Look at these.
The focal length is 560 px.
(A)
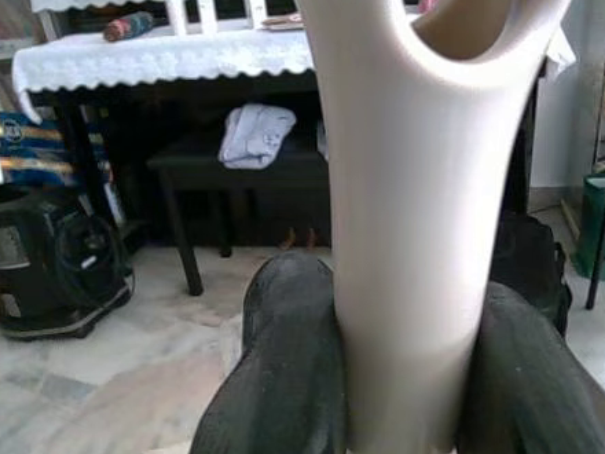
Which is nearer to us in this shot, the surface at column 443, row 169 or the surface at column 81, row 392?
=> The surface at column 443, row 169.
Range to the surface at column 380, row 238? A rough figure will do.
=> Approximately 6 centimetres.
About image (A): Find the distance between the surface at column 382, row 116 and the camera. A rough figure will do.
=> Approximately 6 centimetres.
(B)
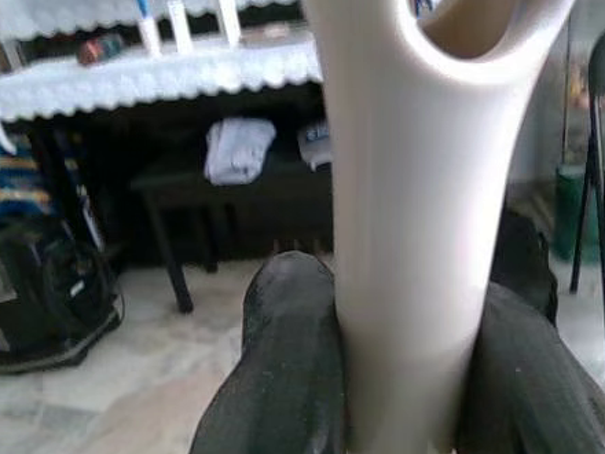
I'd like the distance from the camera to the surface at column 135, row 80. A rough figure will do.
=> Approximately 140 centimetres.
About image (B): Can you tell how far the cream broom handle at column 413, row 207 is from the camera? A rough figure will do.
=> Approximately 6 centimetres.
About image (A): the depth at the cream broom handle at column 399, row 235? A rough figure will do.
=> Approximately 6 centimetres.
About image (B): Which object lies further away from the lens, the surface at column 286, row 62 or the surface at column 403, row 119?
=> The surface at column 286, row 62.
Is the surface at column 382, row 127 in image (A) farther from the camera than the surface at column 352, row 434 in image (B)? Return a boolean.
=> False
